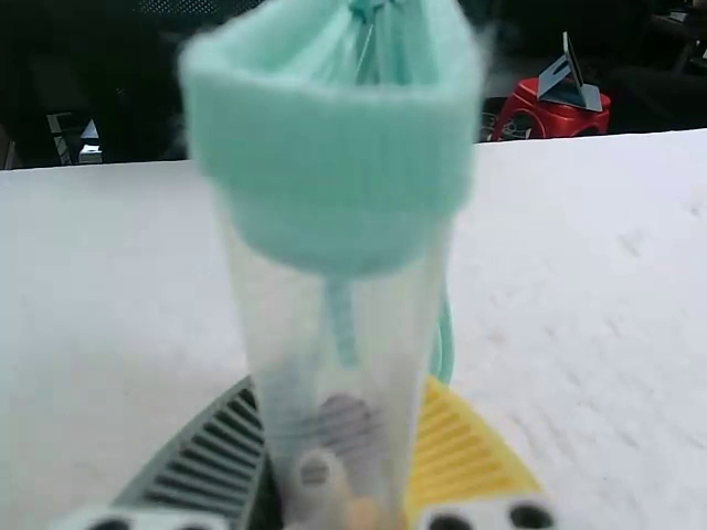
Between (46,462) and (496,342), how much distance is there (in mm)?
264

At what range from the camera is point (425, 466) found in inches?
4.42

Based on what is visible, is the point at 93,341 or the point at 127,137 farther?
the point at 127,137

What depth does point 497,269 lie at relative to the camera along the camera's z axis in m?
0.40

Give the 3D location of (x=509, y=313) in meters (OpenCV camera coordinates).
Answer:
(0.111, 0.035, 0.356)

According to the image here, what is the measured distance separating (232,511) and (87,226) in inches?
13.96

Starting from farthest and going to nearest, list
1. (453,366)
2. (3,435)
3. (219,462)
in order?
1. (453,366)
2. (3,435)
3. (219,462)

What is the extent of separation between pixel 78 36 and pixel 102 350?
1.140ft

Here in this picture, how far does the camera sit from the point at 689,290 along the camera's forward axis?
0.40 m

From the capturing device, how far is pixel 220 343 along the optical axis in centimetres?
31.0

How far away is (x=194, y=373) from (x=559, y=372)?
0.22 meters

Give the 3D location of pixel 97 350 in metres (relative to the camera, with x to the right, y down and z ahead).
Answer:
(-0.152, 0.052, 0.298)

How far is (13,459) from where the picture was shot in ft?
0.79

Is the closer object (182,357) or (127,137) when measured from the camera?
(182,357)

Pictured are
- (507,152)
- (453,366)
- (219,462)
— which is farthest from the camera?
(507,152)

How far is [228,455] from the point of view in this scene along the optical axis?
0.11 meters

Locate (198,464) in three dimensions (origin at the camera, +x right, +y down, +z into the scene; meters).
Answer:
(-0.033, 0.043, 0.108)

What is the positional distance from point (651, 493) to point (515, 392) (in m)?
0.08

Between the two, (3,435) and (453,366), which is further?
(453,366)

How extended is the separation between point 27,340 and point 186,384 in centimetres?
10.4

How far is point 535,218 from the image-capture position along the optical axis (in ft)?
1.52

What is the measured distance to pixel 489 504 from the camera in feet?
0.31

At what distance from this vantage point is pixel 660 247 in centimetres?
44.1
